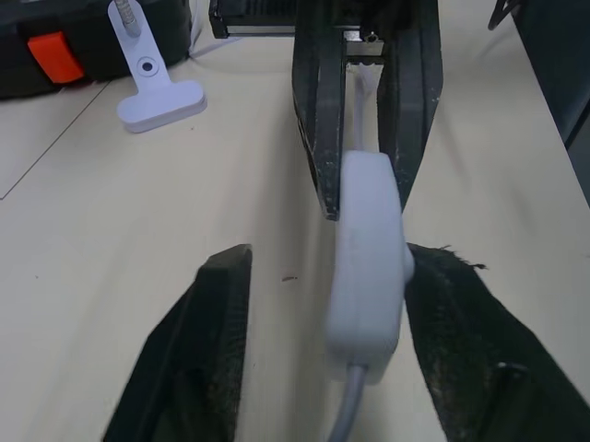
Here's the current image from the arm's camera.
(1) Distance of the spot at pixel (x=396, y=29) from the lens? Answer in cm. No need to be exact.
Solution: 11 cm
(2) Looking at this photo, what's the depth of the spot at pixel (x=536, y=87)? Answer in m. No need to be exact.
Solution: 0.29 m
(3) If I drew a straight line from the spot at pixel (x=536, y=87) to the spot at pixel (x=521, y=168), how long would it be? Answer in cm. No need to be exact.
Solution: 10 cm
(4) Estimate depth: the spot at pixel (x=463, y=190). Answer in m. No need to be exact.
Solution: 0.23 m
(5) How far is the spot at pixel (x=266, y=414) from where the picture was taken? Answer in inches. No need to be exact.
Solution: 6 in
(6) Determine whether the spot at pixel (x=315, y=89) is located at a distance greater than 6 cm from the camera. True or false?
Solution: true
